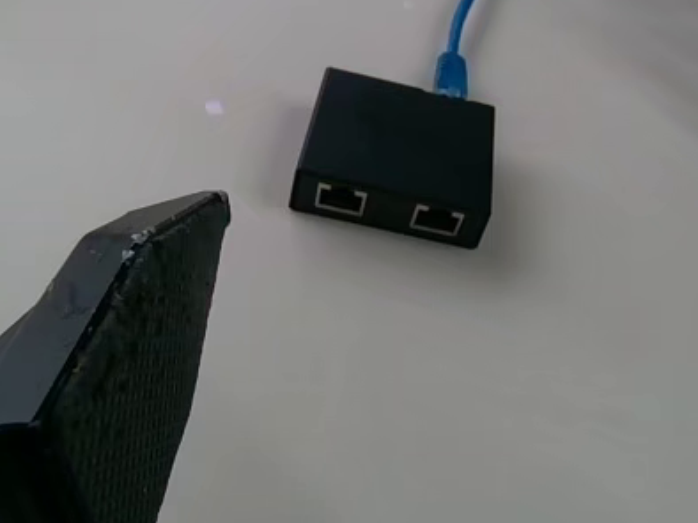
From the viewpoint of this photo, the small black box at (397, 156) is 18.9 cm away.
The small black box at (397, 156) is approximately 5.1 cm in width.
